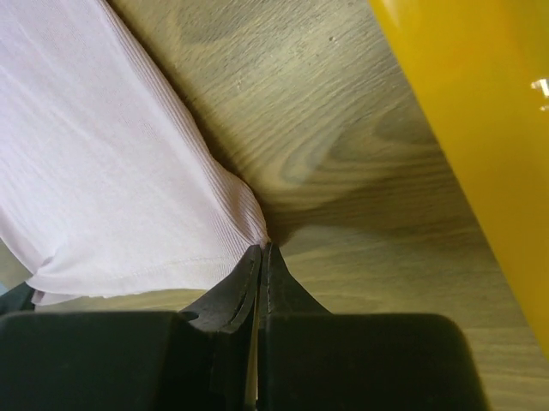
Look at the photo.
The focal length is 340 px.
Tell me how far into the scene the spot at pixel (327, 211) sits, measured from the camera. Use centimetres.
Answer: about 14.6cm
Is it the spot at pixel (167, 131) or the spot at pixel (191, 50) that's closer to the camera?
Answer: the spot at pixel (191, 50)
Let me know the depth of the spot at pixel (63, 150). Use centimetres.
Answer: about 22.5cm
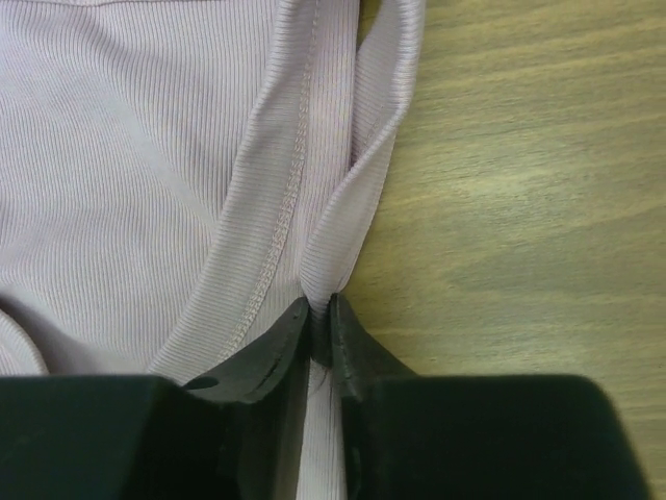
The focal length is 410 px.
Tell me how far into the scene the spot at pixel (287, 174) sits, measured from the camera. Use centimetres.
Answer: about 14.6cm
Is it the spot at pixel (238, 265) or the spot at pixel (353, 330) that's closer to the camera?
Answer: the spot at pixel (353, 330)
Let me know the depth of the spot at pixel (321, 232). Use centimetres.
Answer: about 14.5cm
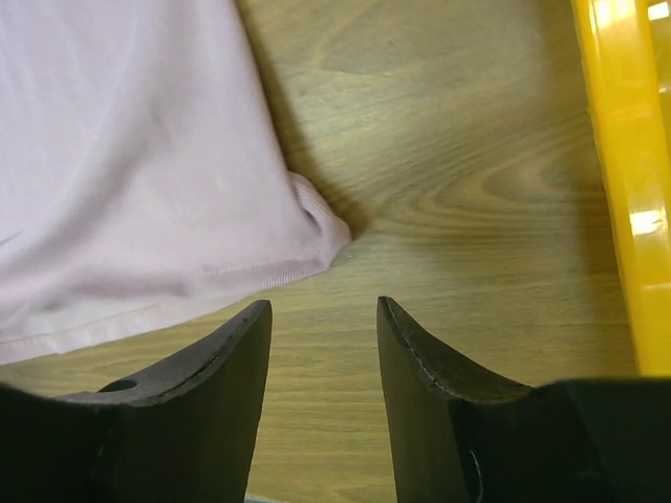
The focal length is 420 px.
Tell me how far into the scene the spot at pixel (282, 330) sits, measured from the camera. Use centimetres.
Answer: about 23.3cm
Is it the spot at pixel (598, 196) or the spot at pixel (96, 151) that's closer to the camera?
Answer: the spot at pixel (598, 196)
Let me know the depth of the spot at pixel (111, 130). Use centimetres.
Answer: about 23.3cm
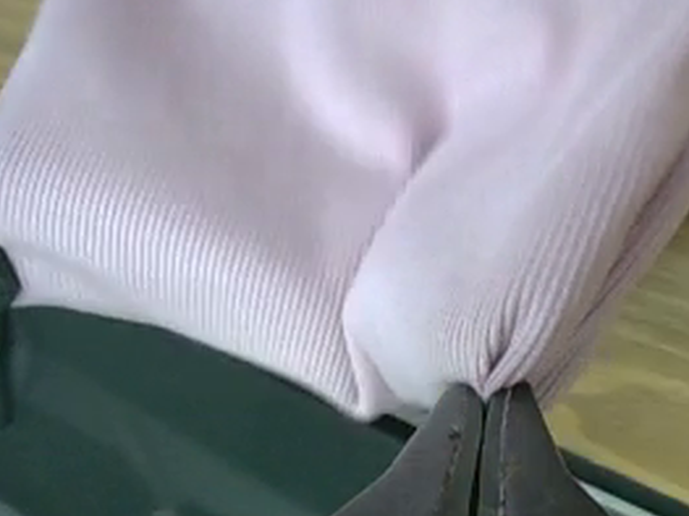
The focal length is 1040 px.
Tell me how far into the scene the spot at pixel (93, 37) sits, measured from the camera. Use centimetres.
Answer: about 25.0cm
Is it the spot at pixel (161, 30) or the spot at pixel (582, 231) that's closer to the camera?
Answer: the spot at pixel (582, 231)
Let me know the depth of the spot at pixel (326, 378). Use centimetres.
Answer: about 21.4cm
